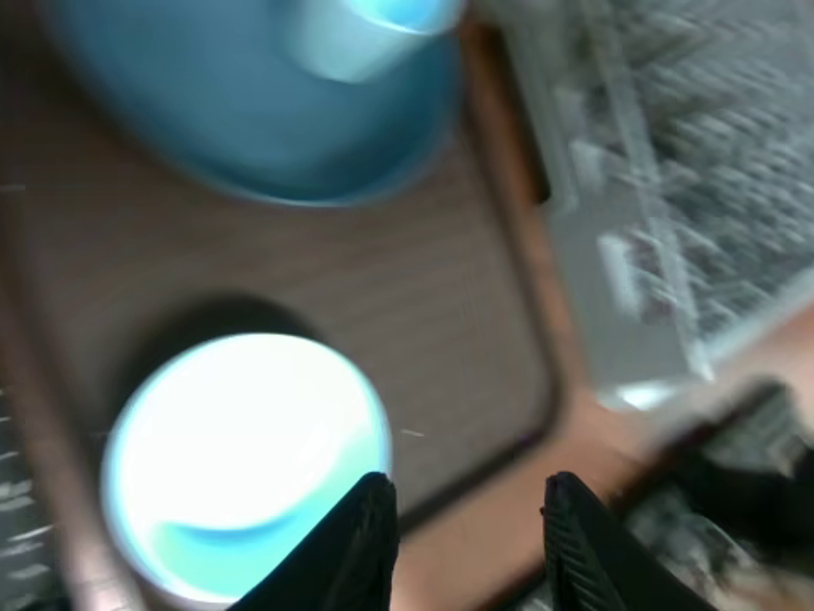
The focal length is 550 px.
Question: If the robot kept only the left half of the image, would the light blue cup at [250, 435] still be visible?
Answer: yes

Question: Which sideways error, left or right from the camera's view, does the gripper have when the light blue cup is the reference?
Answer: right

